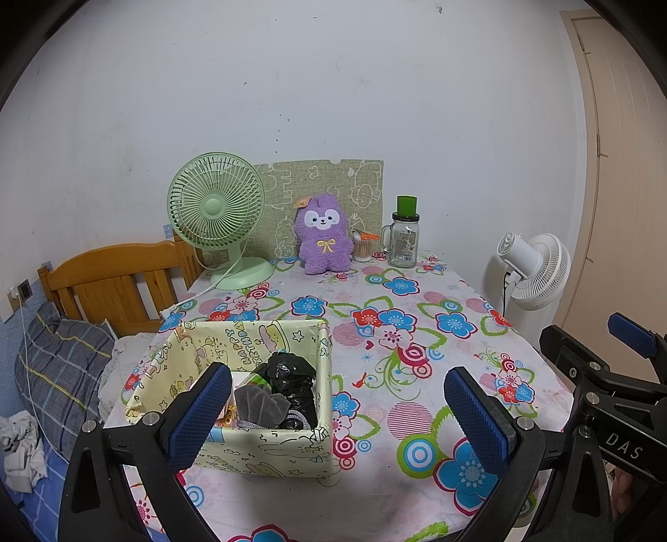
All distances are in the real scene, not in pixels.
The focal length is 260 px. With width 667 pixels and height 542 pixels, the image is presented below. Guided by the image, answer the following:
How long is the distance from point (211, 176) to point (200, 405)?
491 mm

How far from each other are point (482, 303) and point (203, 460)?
1.865 ft

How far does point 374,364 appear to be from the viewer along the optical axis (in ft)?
1.196

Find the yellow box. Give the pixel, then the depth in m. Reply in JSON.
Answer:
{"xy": [267, 452], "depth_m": 0.175}

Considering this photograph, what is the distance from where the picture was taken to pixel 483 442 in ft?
0.216

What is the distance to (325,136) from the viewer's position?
0.614 metres

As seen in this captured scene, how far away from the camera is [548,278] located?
0.599 metres

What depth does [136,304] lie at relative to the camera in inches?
28.52

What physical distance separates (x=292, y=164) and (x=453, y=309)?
55.3 centimetres

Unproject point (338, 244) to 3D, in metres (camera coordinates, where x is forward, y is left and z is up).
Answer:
(0.634, -0.007, 0.116)

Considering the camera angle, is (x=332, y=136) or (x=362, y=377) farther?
(x=332, y=136)

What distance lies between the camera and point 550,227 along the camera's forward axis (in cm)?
82.0

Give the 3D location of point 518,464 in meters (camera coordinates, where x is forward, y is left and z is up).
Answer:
(0.044, -0.049, -0.047)

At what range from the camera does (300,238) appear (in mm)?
652

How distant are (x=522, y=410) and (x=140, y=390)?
45.9 cm

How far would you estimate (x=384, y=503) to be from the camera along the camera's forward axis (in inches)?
7.20

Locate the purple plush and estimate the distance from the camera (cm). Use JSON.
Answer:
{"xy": [322, 233], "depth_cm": 62.7}

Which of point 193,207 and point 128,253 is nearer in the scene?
point 193,207
